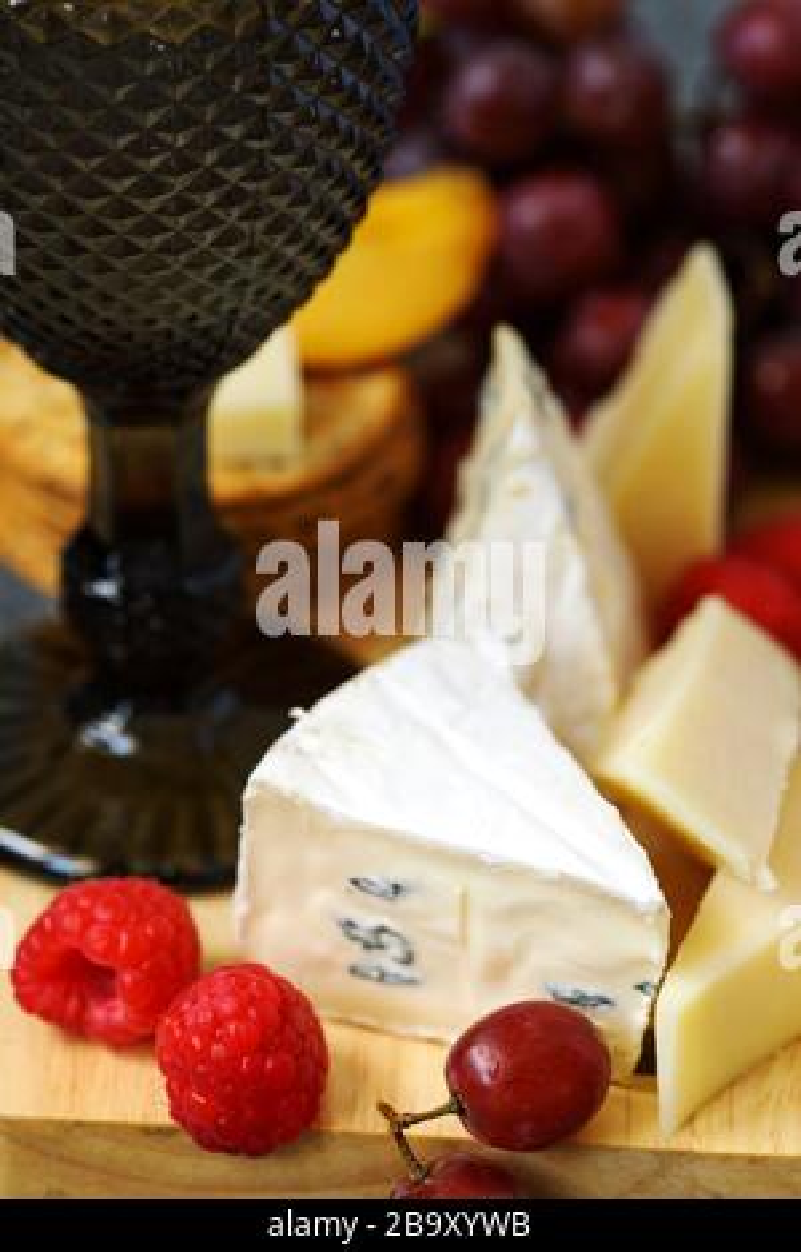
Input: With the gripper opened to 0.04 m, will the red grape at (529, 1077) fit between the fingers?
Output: Yes
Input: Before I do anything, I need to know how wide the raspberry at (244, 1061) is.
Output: roughly 2.1 cm
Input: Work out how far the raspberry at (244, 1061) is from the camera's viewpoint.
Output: That's 50.1 cm.
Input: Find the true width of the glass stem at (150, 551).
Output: Close to 2.5 cm.
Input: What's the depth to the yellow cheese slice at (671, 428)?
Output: The camera is 61.5 cm from the yellow cheese slice at (671, 428).
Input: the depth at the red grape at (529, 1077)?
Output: I'd say 50.0 cm.
